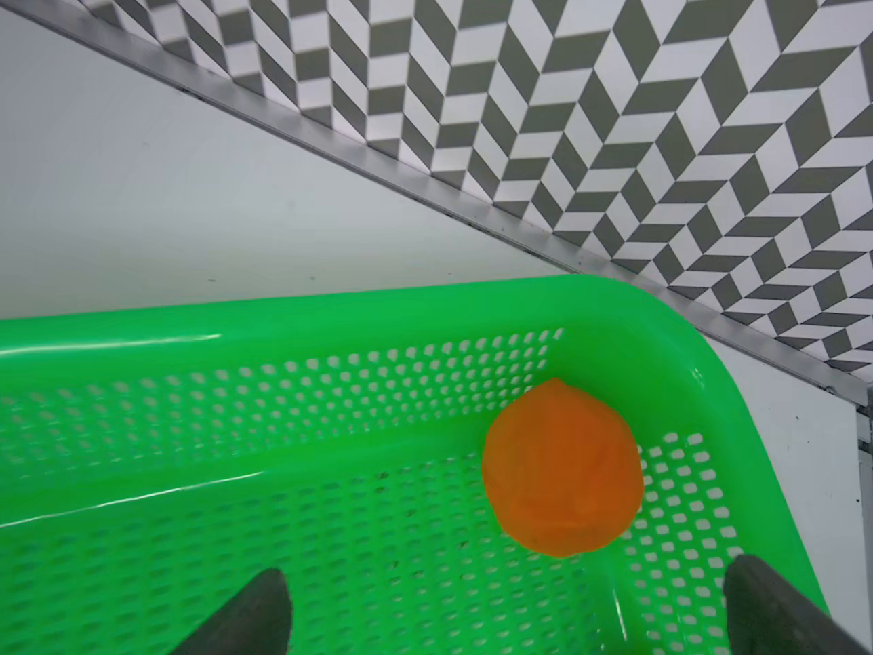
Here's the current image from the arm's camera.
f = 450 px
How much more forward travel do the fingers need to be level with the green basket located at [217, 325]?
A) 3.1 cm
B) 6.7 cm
B

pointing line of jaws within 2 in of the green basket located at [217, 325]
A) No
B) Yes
A

